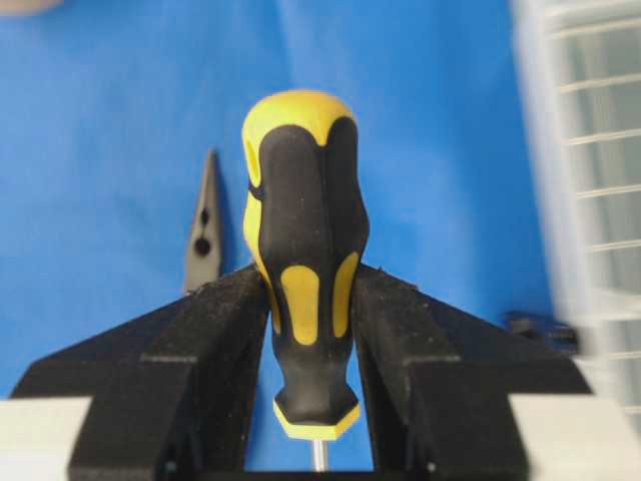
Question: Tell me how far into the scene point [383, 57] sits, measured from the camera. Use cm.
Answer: roughly 30.3 centimetres

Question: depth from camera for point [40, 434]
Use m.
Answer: roughly 0.078 metres

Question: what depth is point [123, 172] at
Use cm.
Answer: roughly 33.1 centimetres

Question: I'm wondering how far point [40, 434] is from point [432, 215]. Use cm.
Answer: roughly 24.4 centimetres

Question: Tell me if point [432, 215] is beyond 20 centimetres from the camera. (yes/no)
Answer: yes

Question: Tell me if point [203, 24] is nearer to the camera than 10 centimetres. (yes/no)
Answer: no

